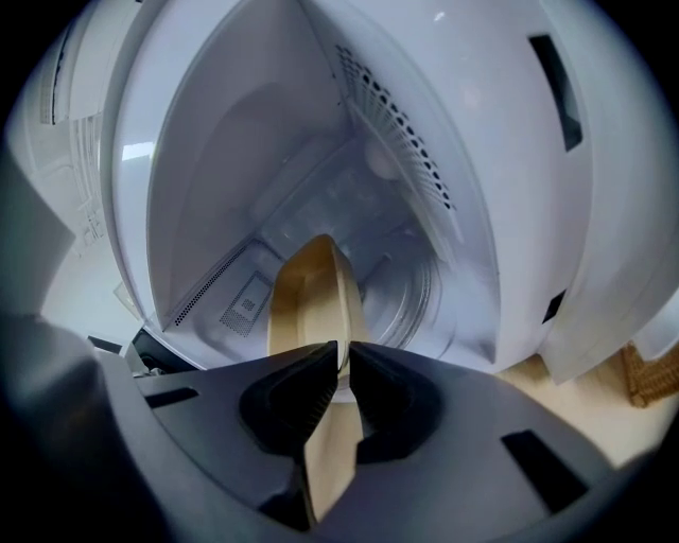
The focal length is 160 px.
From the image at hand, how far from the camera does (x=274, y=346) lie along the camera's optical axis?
165 millimetres

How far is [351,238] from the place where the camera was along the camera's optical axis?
329 millimetres

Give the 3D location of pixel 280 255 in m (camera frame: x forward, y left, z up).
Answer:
(0.369, 0.145, 0.031)

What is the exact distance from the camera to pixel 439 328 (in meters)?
0.13

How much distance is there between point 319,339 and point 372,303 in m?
0.08

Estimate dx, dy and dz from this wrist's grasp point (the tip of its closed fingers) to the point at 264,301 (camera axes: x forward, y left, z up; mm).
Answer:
(209, 154, -18)

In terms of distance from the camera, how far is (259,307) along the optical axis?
0.30 metres

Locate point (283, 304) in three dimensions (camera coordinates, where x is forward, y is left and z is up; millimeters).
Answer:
(201, 75, -49)

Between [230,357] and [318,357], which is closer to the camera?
[318,357]

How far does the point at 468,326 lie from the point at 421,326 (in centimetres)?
4.5

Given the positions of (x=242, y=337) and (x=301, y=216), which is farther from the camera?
(x=301, y=216)

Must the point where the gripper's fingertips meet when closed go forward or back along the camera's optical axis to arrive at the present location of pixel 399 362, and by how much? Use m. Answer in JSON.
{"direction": "back", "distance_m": 0.034}

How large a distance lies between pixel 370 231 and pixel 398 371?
0.913ft

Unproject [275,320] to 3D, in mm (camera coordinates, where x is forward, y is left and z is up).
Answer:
(183, 81, -65)

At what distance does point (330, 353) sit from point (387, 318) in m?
0.10

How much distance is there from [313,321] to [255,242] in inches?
9.91

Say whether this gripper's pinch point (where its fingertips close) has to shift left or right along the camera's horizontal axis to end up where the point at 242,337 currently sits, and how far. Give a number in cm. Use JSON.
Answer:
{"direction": "left", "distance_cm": 16.5}

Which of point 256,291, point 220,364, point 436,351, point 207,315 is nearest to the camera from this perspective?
point 436,351

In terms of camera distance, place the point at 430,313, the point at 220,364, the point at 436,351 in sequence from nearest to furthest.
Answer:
the point at 436,351 → the point at 430,313 → the point at 220,364

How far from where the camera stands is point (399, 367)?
0.222 ft

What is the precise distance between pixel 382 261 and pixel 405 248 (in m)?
0.04

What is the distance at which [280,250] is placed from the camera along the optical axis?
14.42 inches

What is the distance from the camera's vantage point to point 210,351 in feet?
0.56

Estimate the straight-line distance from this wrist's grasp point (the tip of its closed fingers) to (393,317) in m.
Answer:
0.09

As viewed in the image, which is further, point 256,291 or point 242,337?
point 256,291

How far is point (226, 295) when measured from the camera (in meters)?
0.25

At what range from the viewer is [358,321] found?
13.0 centimetres
